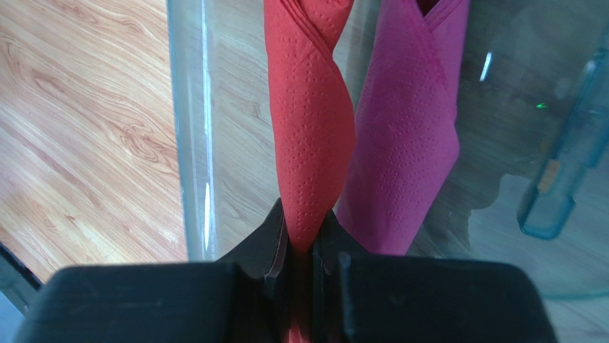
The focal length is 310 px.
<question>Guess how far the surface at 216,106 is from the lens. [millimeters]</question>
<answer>Somewhere near 201 mm.</answer>
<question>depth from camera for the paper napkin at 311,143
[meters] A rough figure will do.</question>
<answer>Roughly 0.08 m from the viewpoint.</answer>
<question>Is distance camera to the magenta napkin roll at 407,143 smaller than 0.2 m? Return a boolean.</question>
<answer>True</answer>
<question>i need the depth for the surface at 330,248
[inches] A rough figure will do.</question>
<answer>About 3 in.</answer>
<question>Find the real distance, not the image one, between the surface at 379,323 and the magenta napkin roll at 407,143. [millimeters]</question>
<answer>Straight line: 80 mm.</answer>
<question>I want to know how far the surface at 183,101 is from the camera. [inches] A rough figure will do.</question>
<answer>8 in, roughly.</answer>
